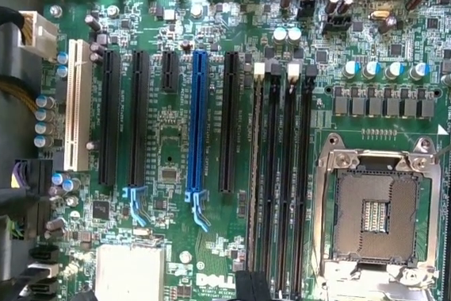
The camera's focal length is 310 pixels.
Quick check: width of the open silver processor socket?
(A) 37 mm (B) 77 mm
(B) 77 mm
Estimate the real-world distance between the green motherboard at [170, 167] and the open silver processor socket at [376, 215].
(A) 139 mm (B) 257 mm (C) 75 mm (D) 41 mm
(A) 139 mm
